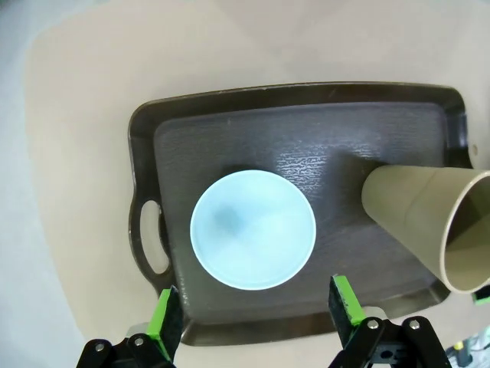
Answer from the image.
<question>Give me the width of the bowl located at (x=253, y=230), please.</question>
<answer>It measures about 4.5 inches.</answer>
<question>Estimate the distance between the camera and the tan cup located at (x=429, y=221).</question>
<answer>That's 6.0 inches.</answer>
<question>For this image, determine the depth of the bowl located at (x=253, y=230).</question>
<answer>Estimated at 11.1 inches.</answer>
